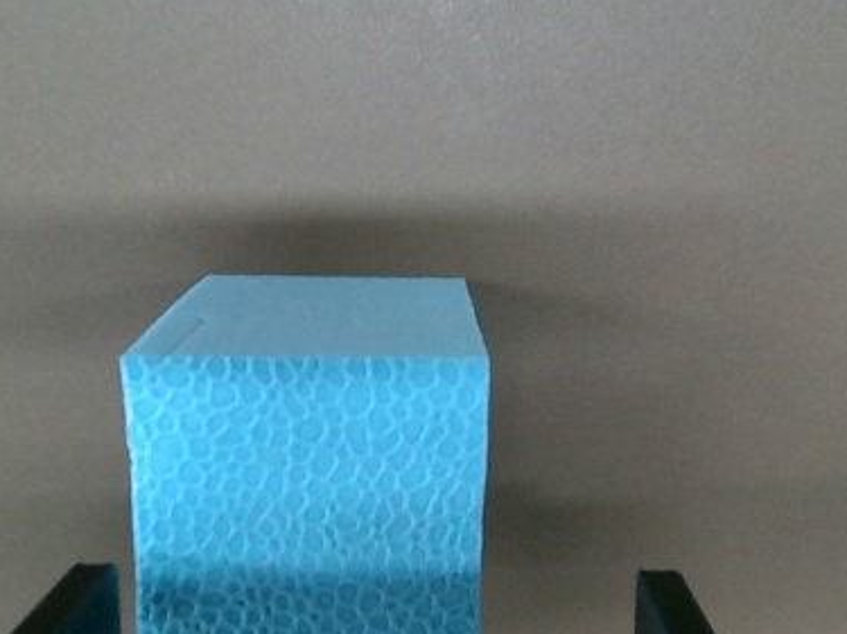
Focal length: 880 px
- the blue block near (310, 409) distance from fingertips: 4.6 centimetres
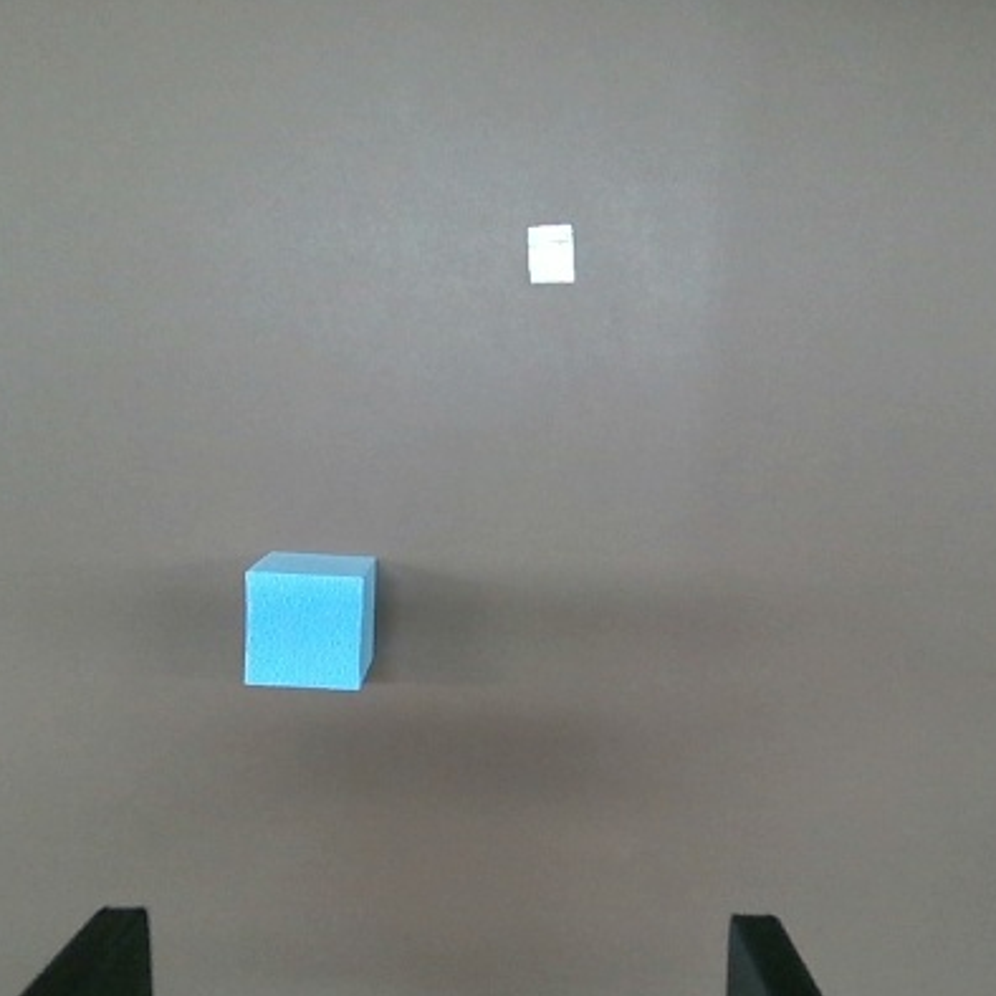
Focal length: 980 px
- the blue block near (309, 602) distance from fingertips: 34.8 centimetres
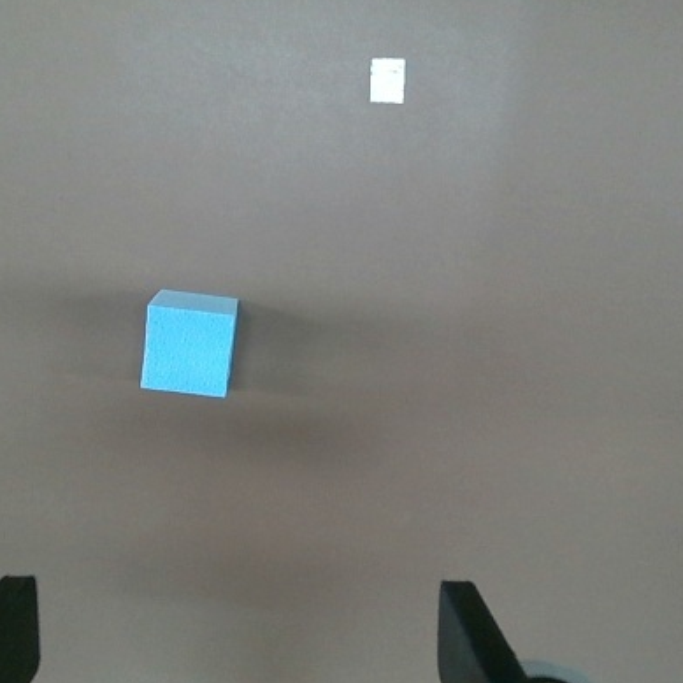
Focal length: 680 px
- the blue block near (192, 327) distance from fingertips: 31.2 centimetres
